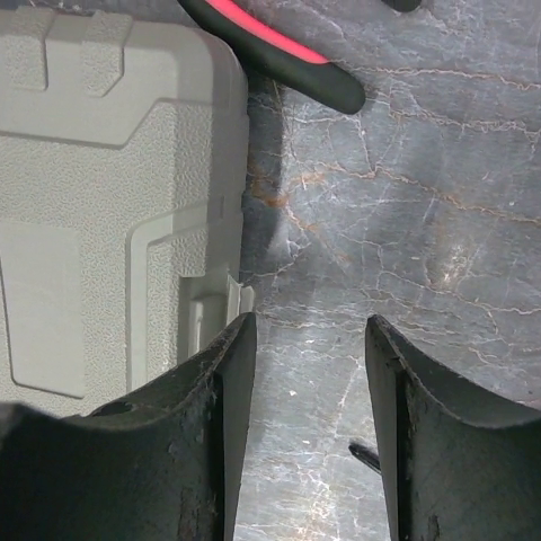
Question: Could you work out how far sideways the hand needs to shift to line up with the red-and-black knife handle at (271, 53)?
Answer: 13 millimetres left

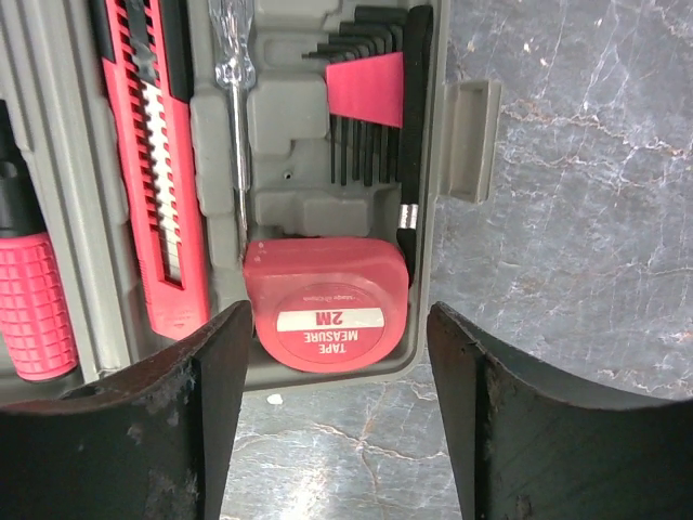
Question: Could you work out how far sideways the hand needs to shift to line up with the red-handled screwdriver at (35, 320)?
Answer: 108 millimetres left

